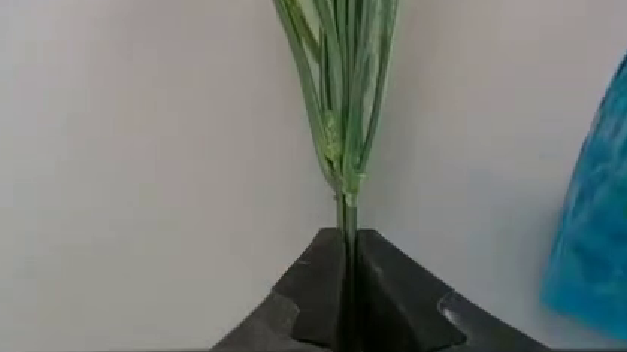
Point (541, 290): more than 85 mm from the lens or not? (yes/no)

Yes

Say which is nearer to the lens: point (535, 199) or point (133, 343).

Point (133, 343)

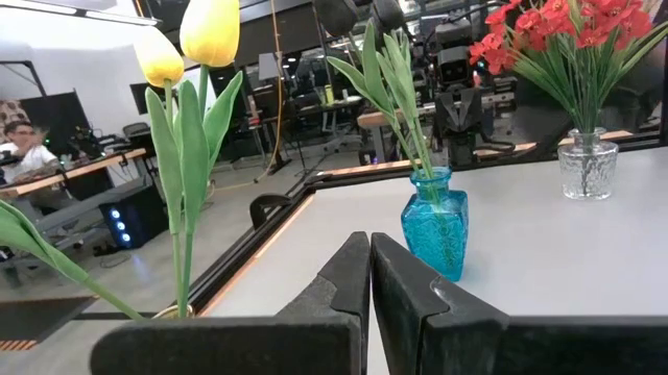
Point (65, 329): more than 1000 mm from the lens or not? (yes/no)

Yes

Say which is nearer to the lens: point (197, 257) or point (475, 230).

Point (475, 230)

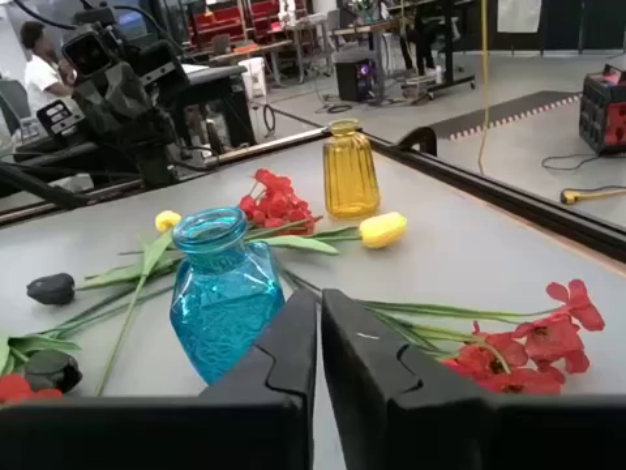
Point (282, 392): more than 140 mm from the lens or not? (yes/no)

No

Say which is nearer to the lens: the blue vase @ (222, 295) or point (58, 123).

The blue vase @ (222, 295)

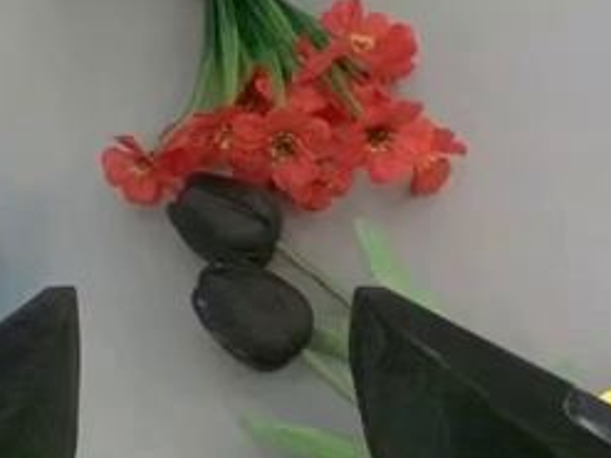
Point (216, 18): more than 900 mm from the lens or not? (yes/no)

No

